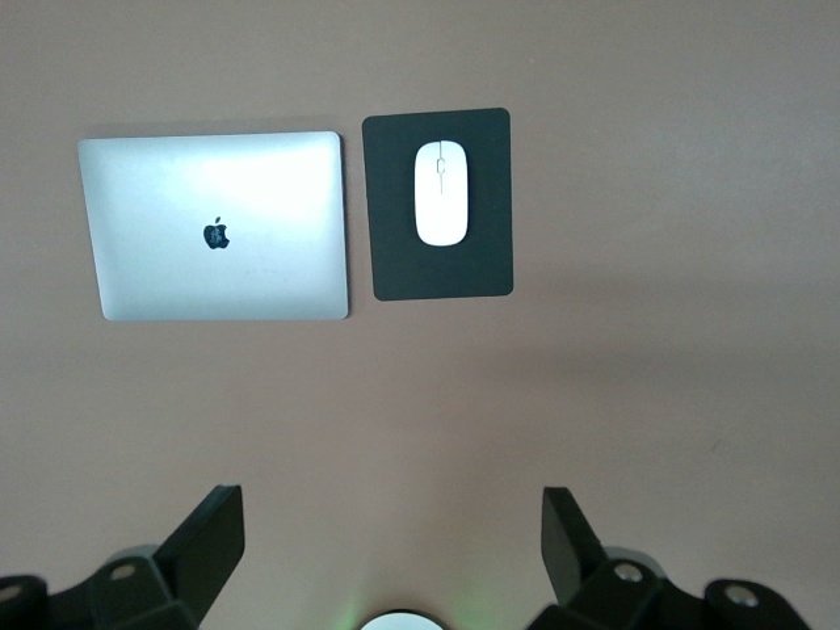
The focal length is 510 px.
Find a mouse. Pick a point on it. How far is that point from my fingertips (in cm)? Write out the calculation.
Where the fingertips would meet: at (392, 512), depth ≈ 16.4 cm
Mouse: at (441, 187), depth ≈ 56.5 cm
Forward = object depth - fingertip depth = 56.5 - 16.4 = 40.1 cm
Right of the fingertips ≈ 3.0 cm
Down from the fingertips ≈ -21.1 cm
Total distance = √(forward² + right² + down²) = √(40.1² + 3.0² + (-21.1)²) = 45.4 cm
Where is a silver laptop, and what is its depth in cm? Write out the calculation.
Pixel: (214, 226)
Edge pixels: (90, 232), (342, 224)
Size in pixels = √((342 - 90)² + (232 - 224)²) = 252 px
Real size ≈ 30.4 cm
Depth = focal length × real size / size in pixels = 510 × 30.4 / 252 = 61.5 cm
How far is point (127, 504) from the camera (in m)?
0.678
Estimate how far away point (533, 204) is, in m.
0.577
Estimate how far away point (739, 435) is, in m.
0.624
